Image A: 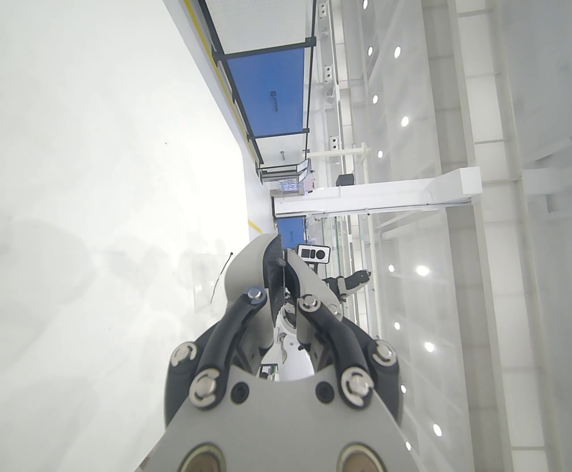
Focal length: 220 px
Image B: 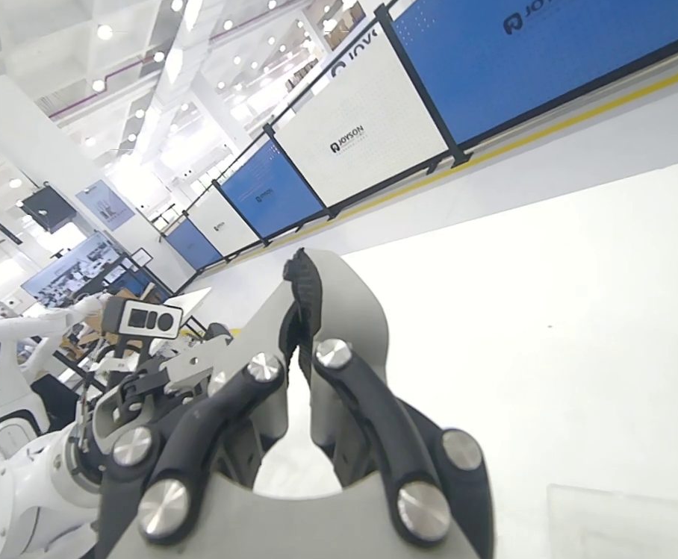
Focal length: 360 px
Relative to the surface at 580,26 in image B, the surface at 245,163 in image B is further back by 1.55 m.
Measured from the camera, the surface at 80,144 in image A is 0.16 m away.
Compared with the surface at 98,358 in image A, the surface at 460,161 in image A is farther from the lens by 3.12 m.
